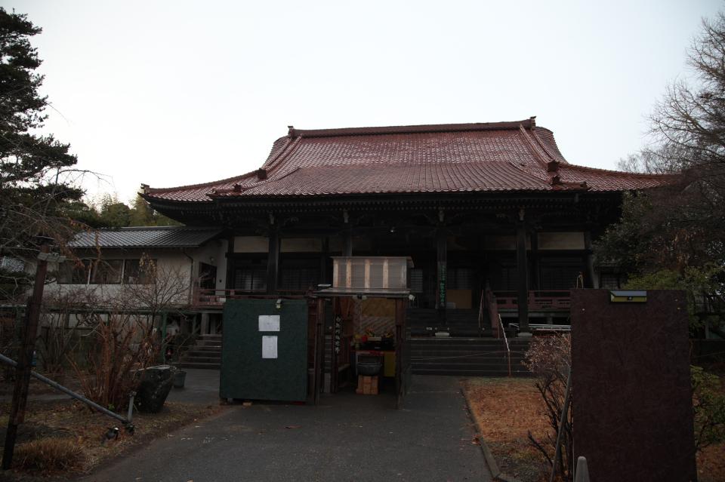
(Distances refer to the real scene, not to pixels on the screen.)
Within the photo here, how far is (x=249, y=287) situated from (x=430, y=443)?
14.0 meters

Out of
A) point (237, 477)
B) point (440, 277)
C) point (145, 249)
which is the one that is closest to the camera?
point (237, 477)

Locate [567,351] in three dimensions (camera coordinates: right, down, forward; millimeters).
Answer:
(3047, 1639, 6805)

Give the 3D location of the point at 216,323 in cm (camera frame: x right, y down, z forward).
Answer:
(-579, 329, 1814)

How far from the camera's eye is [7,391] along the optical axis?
9547 millimetres

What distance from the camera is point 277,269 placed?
17.2 meters

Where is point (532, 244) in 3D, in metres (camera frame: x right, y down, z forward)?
(6.58, 0.15, 17.77)

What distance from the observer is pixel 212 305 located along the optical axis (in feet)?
54.5

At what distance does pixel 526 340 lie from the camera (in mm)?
13961

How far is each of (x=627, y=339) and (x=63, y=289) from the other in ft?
62.1

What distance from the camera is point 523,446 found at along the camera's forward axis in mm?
6137

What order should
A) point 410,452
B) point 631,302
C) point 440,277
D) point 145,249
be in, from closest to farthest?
point 631,302 < point 410,452 < point 440,277 < point 145,249

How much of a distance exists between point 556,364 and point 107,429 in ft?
21.1

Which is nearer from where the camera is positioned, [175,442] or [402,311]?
[175,442]

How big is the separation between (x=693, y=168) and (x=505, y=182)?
6195mm

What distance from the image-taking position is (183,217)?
64.3 feet

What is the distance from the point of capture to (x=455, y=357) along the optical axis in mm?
13258

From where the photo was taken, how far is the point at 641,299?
4.27 m

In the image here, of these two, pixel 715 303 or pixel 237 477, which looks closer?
pixel 237 477

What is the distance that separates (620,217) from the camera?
1641 centimetres

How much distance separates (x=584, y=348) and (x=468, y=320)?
499 inches

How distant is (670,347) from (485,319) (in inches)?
504

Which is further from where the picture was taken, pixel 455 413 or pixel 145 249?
pixel 145 249
